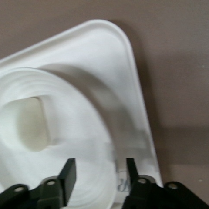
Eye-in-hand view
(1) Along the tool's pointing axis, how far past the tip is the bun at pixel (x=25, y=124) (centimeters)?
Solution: 2.4 cm
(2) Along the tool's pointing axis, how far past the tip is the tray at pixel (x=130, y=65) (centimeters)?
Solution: 0.9 cm
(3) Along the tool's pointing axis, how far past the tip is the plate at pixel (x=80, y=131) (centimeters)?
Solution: 4.1 cm
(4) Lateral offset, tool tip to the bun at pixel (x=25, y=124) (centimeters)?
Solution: left by 8.3 cm
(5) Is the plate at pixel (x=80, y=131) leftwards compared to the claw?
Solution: yes
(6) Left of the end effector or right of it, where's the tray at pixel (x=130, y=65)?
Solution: right
